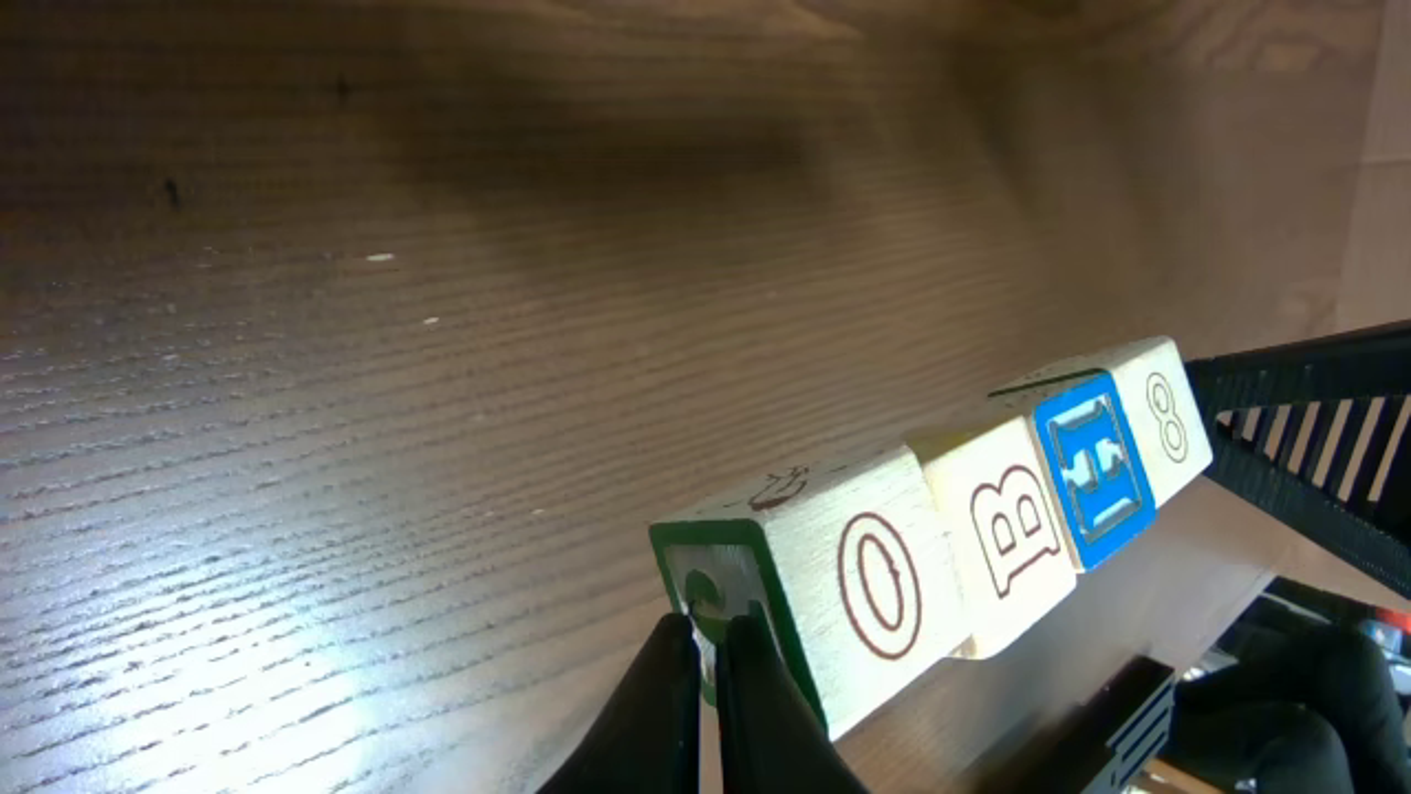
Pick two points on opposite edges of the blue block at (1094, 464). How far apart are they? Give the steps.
True size ≈ 2.8 cm
Endpoints: (1070, 391), (1121, 545)
Size in pixels = √((1121 - 1070)² + (545 - 391)²) = 162 px
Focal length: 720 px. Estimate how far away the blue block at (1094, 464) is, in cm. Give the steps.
Distance = focal length × true size / size in pixels = 720 × 2.8 / 162 = 12.4 cm
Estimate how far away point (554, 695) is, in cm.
21.0
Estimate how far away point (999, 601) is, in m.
0.107
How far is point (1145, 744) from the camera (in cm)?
48.8
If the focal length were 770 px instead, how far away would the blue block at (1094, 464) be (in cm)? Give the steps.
Distance = focal length × true size / size in pixels = 770 × 2.8 / 162 = 13.3 cm
